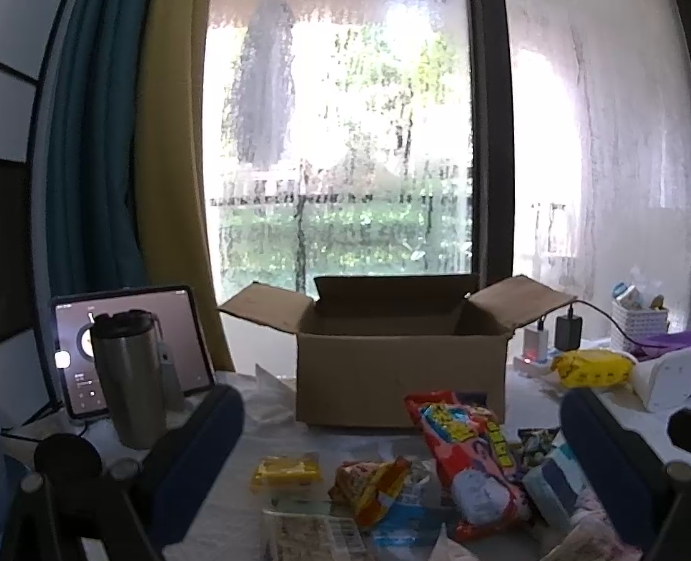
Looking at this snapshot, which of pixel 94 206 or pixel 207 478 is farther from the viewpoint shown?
pixel 94 206

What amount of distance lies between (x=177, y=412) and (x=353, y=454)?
26.7 centimetres

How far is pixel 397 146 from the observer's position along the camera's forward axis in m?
0.72

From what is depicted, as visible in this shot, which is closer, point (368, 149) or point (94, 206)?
point (94, 206)

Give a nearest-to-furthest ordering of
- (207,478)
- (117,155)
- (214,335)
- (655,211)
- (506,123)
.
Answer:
(207,478), (117,155), (214,335), (506,123), (655,211)

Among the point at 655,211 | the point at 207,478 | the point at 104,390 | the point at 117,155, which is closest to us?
the point at 207,478

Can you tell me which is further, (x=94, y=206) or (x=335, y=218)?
(x=335, y=218)

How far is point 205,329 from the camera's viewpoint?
0.61 m

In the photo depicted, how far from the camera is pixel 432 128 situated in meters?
0.72

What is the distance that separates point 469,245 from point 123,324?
0.66 meters

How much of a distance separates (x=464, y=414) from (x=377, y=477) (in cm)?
9.3

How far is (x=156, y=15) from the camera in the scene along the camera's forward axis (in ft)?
1.47

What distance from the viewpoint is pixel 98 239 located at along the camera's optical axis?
51.7 cm

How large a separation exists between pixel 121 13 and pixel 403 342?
0.67m

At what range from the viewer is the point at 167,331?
54.0cm

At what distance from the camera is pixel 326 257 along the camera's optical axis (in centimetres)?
75.6

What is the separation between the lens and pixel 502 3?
634 mm

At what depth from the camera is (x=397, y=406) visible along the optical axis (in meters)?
0.44

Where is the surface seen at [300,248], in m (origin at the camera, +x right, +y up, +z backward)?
(-0.090, 0.062, -0.749)

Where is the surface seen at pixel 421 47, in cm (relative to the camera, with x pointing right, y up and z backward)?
(14.4, 49.3, -68.7)

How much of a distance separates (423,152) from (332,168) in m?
0.18

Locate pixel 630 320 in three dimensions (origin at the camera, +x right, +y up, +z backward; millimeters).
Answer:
(506, -73, -545)

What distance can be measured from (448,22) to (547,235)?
525 mm
